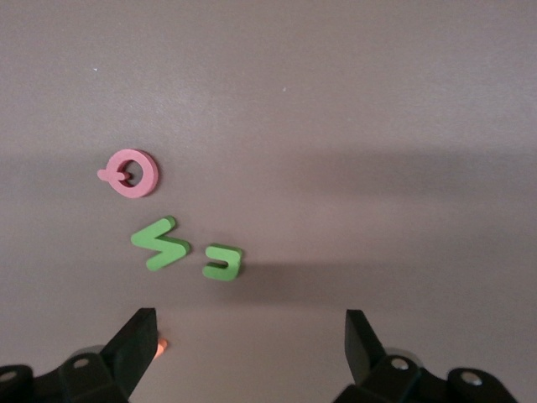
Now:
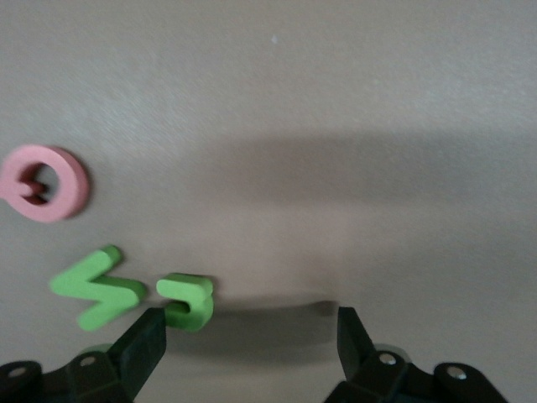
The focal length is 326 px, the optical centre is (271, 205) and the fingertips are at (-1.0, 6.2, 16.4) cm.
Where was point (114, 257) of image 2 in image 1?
[172, 224]
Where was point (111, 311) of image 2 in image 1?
[168, 258]
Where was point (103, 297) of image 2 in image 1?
[164, 249]
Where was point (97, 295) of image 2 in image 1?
[160, 247]
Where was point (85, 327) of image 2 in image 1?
[150, 268]
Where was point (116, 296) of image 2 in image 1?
[172, 249]
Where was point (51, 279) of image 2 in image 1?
[131, 235]
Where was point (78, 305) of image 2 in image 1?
[147, 253]
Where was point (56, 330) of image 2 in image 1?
[131, 269]
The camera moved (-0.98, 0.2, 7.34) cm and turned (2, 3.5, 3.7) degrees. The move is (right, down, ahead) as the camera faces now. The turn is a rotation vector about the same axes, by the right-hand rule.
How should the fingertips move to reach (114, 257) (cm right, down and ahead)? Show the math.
Same point in image 1: (172, 224)
Lens distortion: small
Without the rotation = (172, 224) rotated by (-2, -3.5, -3.7) degrees = (151, 243)
Shift in x = 151 - 114 = 37 px
Pixels from centre = 151 - 271 = -120 px
Depth = (focal length * move right - pixels from centre * move ahead) / shift = (326 * (-0.98) - (-120) * 7.34) / 37 = (-319.48 - (-880.8)) / 37 = 561.32 / 37 = 15.2 cm
Right of the camera = (x - centre x) * depth / focal length = (114 - 271) * 15.2 / 326 = -7.3 cm
Down from the camera = (y - centre y) * depth / focal length = (257 - 205) * 15.2 / 326 = 2.4 cm
From the fingertips = (right, down, depth) - fingertips = (-7.3, 2.4, 15.2) - (-1.0, 6.2, 16.4) = (-6.3, -3.8, -1.2) cm
If I closed now, would that point be between the fingertips? no
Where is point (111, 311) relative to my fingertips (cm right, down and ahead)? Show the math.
Same point in image 1: (168, 258)
Lens distortion: small
Without the rotation = (168, 258) rotated by (-2, -3.5, -3.7) degrees = (149, 278)
Shift in x = 149 - 111 = 38 px
Pixels from centre = 149 - 271 = -122 px
Depth = (focal length * move right - pixels from centre * move ahead) / shift = (326 * (-0.98) - (-122) * 7.34) / 38 = (-319.48 - (-895.48)) / 38 = 576 / 38 = 15.2 cm
Right of the camera = (x - centre x) * depth / focal length = (111 - 271) * 15.2 / 326 = -7.5 cm
Down from the camera = (y - centre y) * depth / focal length = (311 - 205) * 15.2 / 326 = 4.9 cm
From the fingertips = (right, down, depth) - fingertips = (-7.5, 4.9, 15.2) - (-1.0, 6.2, 16.4) = (-6.5, -1.3, -1.2) cm
If I closed now, would that point be between the fingertips? no
